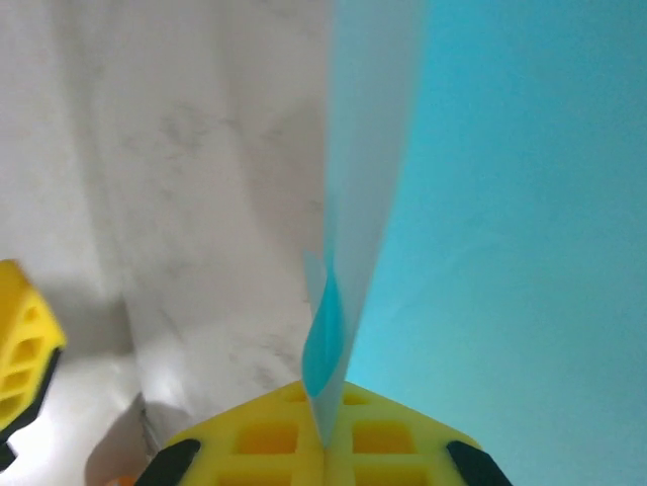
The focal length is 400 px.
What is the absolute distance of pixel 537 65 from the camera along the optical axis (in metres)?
0.085

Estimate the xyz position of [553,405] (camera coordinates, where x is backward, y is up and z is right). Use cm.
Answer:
(-9.5, -3.8, 5.6)

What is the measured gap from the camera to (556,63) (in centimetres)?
8.2

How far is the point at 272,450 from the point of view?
0.072 meters

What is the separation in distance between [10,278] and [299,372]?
0.123 metres

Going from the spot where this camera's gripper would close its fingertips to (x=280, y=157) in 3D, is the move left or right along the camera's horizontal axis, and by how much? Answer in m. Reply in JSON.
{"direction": "left", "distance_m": 0.019}

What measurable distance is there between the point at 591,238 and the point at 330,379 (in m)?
0.063

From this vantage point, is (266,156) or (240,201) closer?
(266,156)

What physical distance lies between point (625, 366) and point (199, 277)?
254 millimetres

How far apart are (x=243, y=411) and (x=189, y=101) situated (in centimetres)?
21.7

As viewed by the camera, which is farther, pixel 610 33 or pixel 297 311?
pixel 297 311

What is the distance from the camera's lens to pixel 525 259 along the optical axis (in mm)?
94

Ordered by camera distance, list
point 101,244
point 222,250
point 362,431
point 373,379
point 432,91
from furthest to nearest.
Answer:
1. point 101,244
2. point 222,250
3. point 373,379
4. point 432,91
5. point 362,431

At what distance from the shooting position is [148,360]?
0.506 meters

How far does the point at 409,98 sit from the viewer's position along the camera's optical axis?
0.372 ft

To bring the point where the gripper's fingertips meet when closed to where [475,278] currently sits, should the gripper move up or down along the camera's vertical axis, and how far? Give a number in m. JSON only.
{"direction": "up", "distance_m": 0.027}

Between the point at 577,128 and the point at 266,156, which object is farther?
the point at 266,156

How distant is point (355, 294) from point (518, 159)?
0.077 meters

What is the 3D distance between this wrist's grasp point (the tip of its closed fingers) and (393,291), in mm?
49

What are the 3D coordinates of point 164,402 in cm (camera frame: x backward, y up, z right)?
(-47.2, -18.6, -19.0)

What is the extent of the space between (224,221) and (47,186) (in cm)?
46.5

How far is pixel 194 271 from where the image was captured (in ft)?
0.956

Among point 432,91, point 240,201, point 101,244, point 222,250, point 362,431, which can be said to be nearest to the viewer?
point 362,431

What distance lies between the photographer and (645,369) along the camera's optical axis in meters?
0.079

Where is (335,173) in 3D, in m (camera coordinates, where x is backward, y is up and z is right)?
(-0.145, 0.026, 0.004)

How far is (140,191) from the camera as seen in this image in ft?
1.241

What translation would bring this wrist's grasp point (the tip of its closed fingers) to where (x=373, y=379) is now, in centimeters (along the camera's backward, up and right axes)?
(-5.5, -1.3, 1.8)
